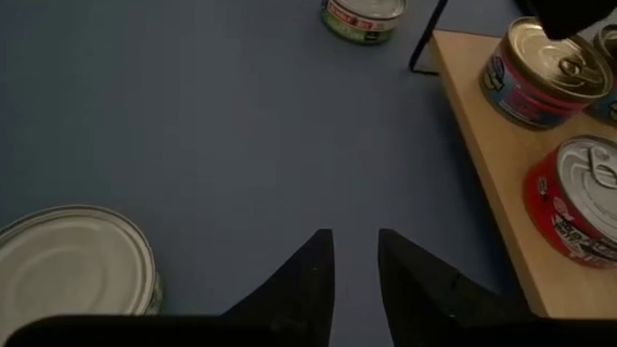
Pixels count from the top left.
Prompt: What lateral offset do the fingertips have to make up to be aligned with the red-sided tin at x=594, y=198? Tell me briefly.
Response: 6 inches to the right, approximately.

Prompt: What is the projected distance from the fingertips to the red-sided tin at x=594, y=198 along the approach direction? Tell me briefly.
Response: 4 inches more.

Prompt: How far off is the green-sided tin at x=360, y=10 from the hand's fingertips? Tell me briefly.
Response: Around 11 inches, I'd say.

